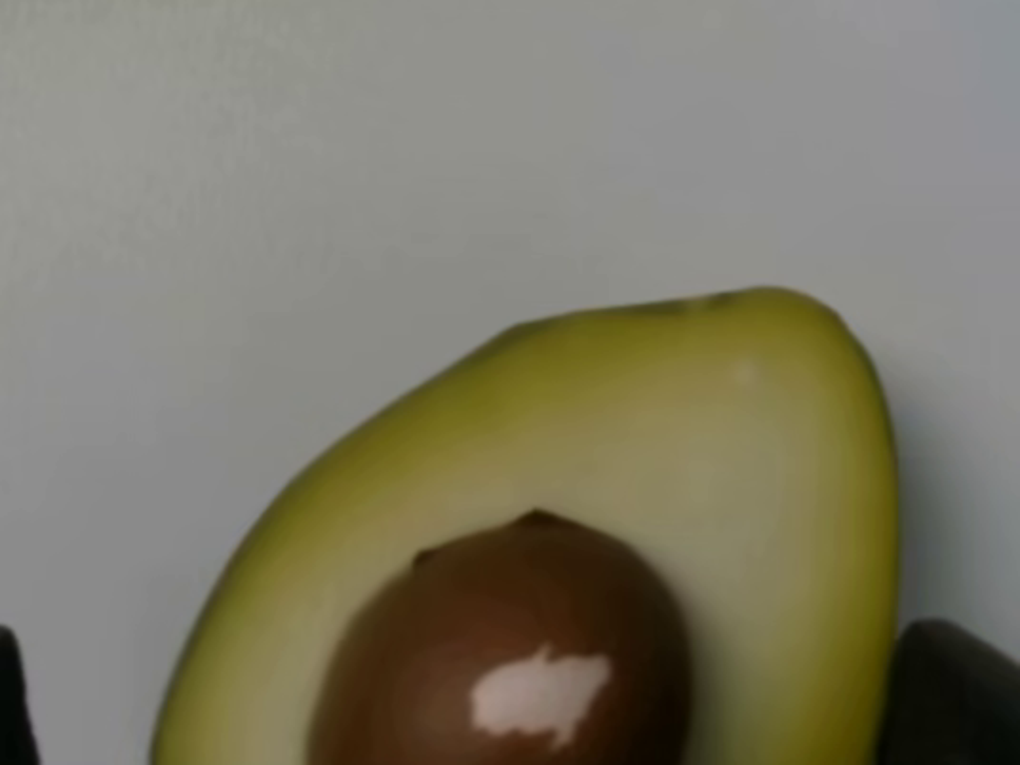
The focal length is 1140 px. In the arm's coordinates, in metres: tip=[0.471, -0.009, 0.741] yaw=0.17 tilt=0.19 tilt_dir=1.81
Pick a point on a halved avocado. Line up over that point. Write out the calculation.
Halved avocado: at (604, 535)
Going straight down, the gripper lands at: (451, 667)
Gap right in the picture ≈ 0.016 m
Gap up in the picture ≈ 0.015 m
Picture right, in the arm's axes = (cos(yaw), sin(yaw)) = (cos(0.17), sin(0.17)) = (0.986, 0.169)
Picture up, in the arm's axes = (-sin(yaw), cos(yaw)) = (-0.169, 0.986)
Move = gap right · picture right + gap up · picture up = 0.016 · (0.986, 0.169) + 0.015 · (-0.169, 0.986) = (0.013, 0.017) m
New position = tip + move = (0.471, -0.009) + (0.013, 0.017) = (0.484, 0.008) m
Length of the move = √(0.013² + 0.017²) = 0.021 m
Lined up before the move (within 0.02 m)? 0.021 ≥ 0.02, so no
